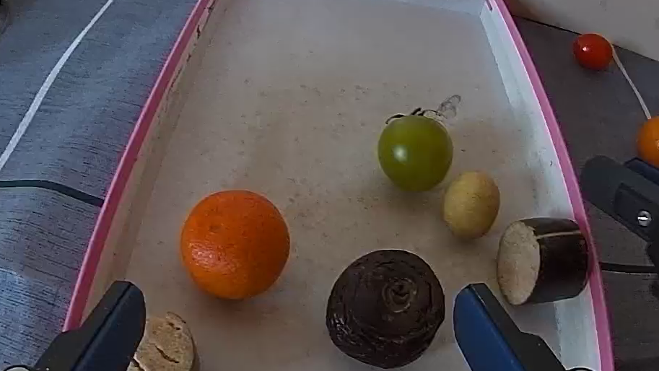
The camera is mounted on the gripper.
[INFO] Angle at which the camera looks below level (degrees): 54 degrees
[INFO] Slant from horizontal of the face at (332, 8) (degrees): 1 degree
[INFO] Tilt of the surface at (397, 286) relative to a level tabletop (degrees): 2 degrees
